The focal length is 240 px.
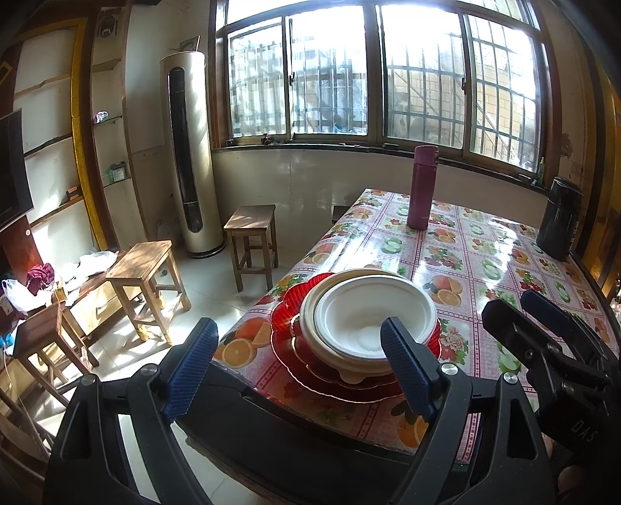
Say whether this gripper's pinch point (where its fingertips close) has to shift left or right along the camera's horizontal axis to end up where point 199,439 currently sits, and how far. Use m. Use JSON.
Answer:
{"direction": "left", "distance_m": 0.099}

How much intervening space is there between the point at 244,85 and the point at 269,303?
6.704 feet

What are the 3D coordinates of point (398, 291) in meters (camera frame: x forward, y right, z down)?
(0.272, 0.122, 0.045)

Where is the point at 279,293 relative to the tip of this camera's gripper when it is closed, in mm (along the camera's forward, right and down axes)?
(243, -29, 25)

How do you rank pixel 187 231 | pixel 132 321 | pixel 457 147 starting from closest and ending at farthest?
1. pixel 132 321
2. pixel 457 147
3. pixel 187 231

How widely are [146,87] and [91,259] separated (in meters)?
1.389

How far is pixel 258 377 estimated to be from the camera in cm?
24.4

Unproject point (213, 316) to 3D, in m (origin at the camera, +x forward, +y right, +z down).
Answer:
(1.363, -0.513, 0.374)

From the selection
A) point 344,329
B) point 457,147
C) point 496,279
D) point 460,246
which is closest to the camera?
point 344,329

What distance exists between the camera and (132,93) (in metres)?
1.176

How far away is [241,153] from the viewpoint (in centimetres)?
177.6

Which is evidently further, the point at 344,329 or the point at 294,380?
the point at 344,329

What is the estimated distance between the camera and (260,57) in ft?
4.730

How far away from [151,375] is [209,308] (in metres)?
1.483

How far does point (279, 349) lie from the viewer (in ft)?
0.772

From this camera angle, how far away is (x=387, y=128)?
4.536ft

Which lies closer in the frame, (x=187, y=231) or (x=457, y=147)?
(x=457, y=147)

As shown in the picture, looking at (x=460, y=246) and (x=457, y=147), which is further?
(x=457, y=147)

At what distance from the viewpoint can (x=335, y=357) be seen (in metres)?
0.201

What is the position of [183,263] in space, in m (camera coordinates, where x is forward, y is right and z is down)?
(1.887, -0.983, 0.068)

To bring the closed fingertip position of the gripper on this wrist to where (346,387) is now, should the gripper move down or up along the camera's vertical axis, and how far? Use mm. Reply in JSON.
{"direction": "down", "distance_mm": 93}

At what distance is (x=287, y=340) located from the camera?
25.1 centimetres

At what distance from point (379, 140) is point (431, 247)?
120.1 centimetres

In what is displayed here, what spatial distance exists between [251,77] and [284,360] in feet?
6.982

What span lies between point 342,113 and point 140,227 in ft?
5.741

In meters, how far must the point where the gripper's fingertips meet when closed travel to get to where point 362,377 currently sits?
0.117

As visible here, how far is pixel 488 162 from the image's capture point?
108.1 cm
